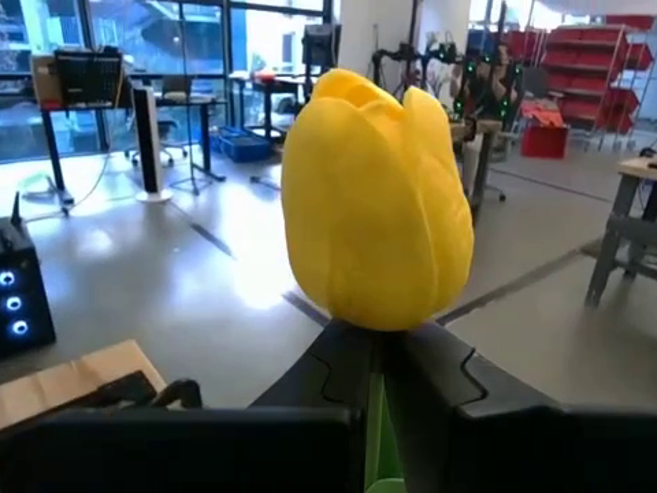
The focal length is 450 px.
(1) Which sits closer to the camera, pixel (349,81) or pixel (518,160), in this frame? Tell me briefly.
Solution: Between pixel (349,81) and pixel (518,160), the one more in the foreground is pixel (349,81).
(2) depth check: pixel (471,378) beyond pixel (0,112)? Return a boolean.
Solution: false
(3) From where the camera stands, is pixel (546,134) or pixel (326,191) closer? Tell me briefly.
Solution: Of pixel (546,134) and pixel (326,191), the shallower in depth is pixel (326,191).
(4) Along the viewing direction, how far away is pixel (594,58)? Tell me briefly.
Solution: The estimated depth of pixel (594,58) from the camera is 5.31 m.
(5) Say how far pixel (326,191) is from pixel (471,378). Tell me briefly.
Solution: The actual distance between pixel (326,191) and pixel (471,378) is close to 0.04 m.
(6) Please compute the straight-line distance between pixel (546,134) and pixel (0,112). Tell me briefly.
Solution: In the real scene, pixel (546,134) and pixel (0,112) are separated by 6.12 m, point to point.
